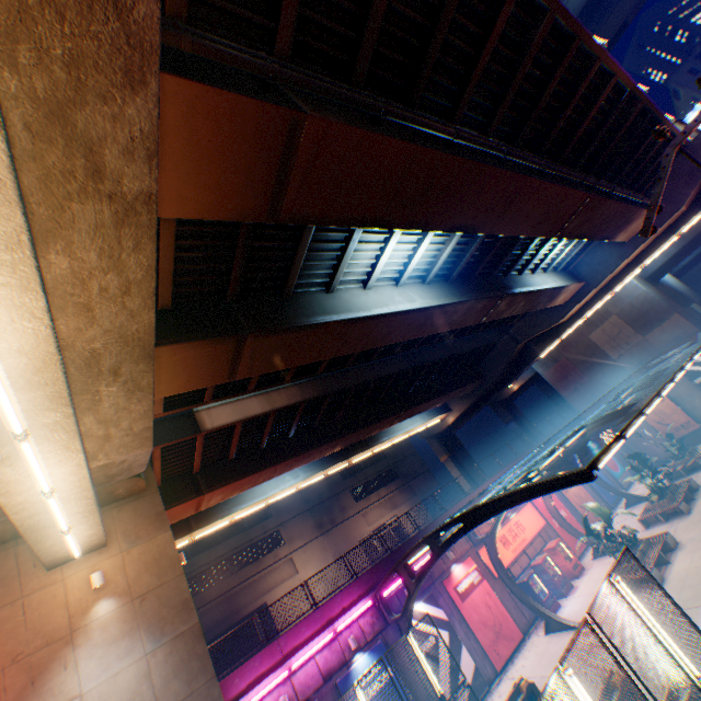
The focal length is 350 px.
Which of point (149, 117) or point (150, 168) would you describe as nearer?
point (149, 117)

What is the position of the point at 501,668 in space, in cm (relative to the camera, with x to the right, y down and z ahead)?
(744, 1572, 1731)

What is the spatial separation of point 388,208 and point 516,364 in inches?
1057

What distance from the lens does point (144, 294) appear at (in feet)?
19.4

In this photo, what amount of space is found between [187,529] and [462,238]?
70.0ft

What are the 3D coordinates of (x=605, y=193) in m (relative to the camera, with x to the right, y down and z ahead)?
(12.23, -7.55, 16.83)

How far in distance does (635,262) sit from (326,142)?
2619 centimetres

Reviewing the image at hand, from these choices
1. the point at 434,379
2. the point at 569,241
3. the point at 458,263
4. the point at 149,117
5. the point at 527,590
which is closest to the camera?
the point at 149,117

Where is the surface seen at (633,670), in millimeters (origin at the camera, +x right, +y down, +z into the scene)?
(5033, 5695, 6230)

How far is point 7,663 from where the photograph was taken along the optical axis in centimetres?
909

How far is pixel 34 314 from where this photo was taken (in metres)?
4.57

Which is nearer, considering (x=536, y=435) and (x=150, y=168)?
(x=150, y=168)

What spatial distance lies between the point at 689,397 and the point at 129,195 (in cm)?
4034

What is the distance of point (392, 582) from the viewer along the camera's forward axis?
17.1 m

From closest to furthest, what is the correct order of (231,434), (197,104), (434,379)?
(197,104)
(231,434)
(434,379)

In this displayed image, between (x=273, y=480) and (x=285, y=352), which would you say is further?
(x=273, y=480)

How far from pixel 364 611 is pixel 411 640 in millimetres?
4285

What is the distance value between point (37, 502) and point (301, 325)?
732 centimetres

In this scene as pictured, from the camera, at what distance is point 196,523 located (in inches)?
812

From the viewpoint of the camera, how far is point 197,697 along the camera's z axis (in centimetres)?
995

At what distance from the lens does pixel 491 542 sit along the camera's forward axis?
19594mm

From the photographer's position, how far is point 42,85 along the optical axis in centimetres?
353

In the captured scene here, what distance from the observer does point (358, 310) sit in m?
12.2
